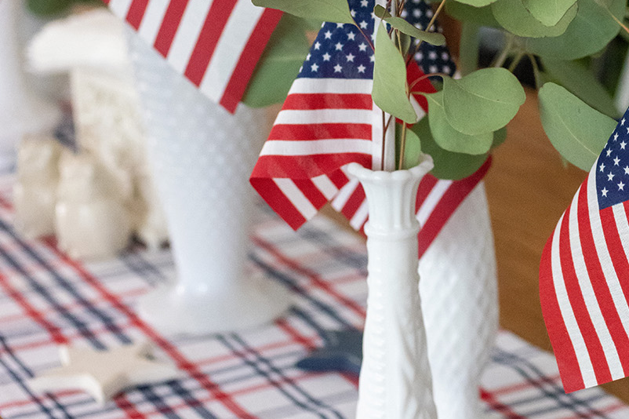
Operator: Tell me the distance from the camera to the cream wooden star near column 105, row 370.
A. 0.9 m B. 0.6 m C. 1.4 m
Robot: C
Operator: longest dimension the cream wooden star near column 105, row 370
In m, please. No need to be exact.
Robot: 0.1 m.
